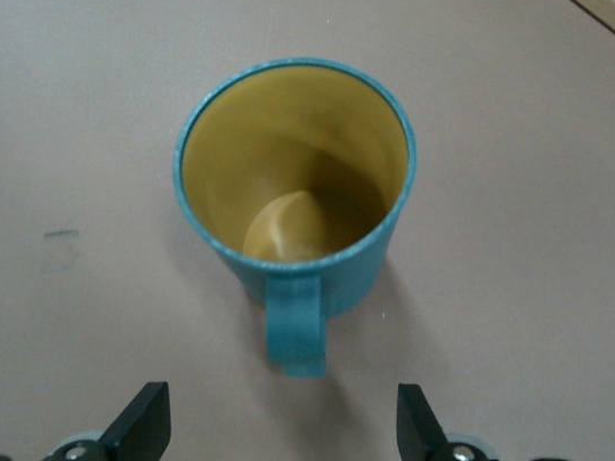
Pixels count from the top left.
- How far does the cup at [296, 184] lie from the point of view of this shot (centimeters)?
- It's about 24.3 centimeters away.
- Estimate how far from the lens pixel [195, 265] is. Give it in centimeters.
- I'd estimate 23.9 centimeters.
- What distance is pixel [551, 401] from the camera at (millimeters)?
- Looks like 200 millimeters.
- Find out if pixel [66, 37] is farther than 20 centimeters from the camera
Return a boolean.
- true
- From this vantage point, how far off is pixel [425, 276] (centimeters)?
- 22.9 centimeters from the camera.
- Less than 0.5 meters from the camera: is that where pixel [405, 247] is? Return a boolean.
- true
